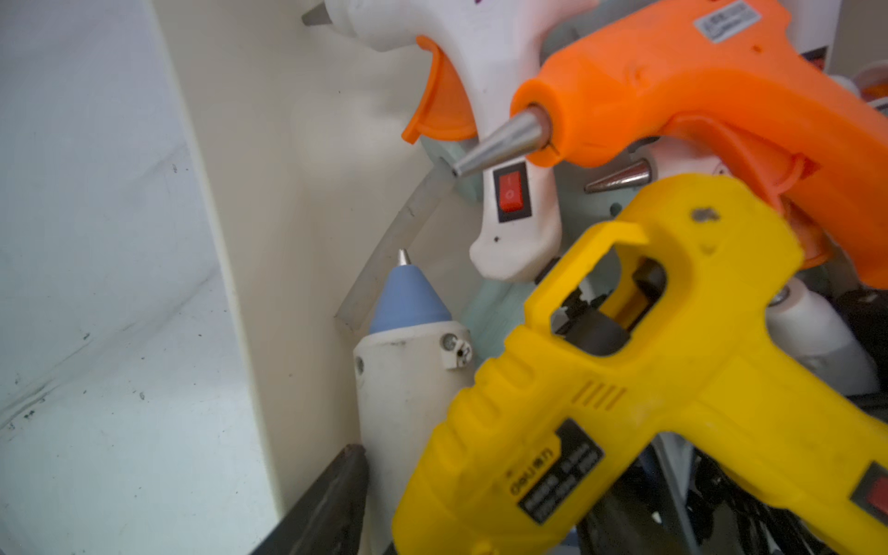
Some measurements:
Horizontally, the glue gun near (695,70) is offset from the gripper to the right.
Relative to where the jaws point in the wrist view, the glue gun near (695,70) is ten centimetres up.
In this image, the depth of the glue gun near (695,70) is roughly seven centimetres.
